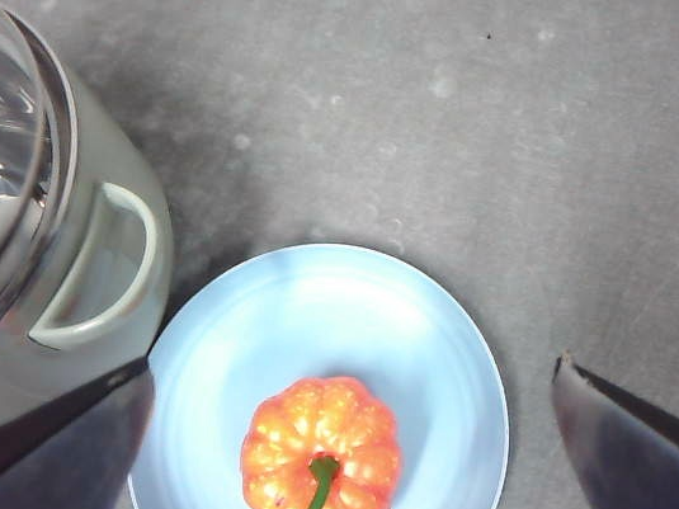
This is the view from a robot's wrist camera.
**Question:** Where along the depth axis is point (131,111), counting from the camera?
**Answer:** 41.5 centimetres

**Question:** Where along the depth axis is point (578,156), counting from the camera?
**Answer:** 37.6 centimetres

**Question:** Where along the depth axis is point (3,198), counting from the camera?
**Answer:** 36.9 centimetres

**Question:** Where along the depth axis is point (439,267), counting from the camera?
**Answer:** 35.4 centimetres

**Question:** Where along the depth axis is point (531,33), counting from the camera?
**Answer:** 41.8 centimetres

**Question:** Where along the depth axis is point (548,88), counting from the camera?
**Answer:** 39.8 centimetres

